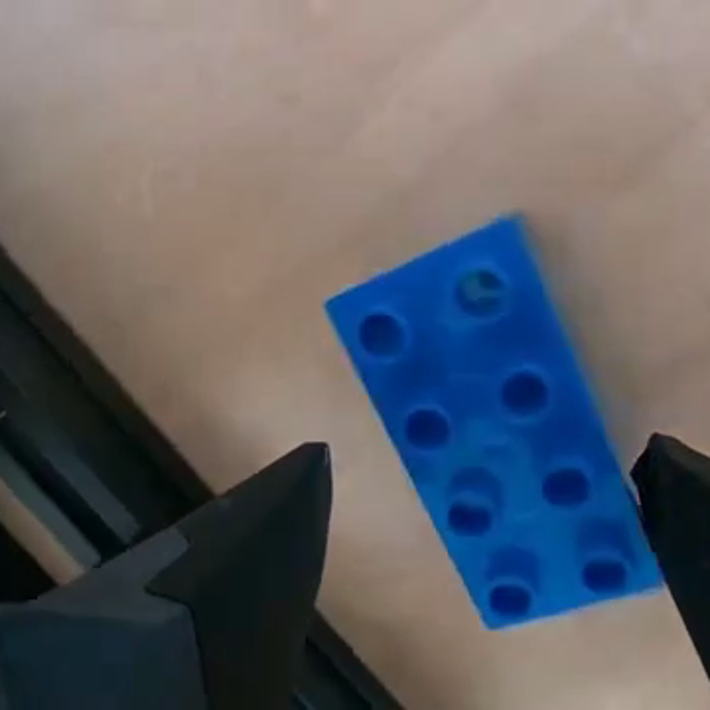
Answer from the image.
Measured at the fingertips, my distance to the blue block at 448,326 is 2.8 centimetres.
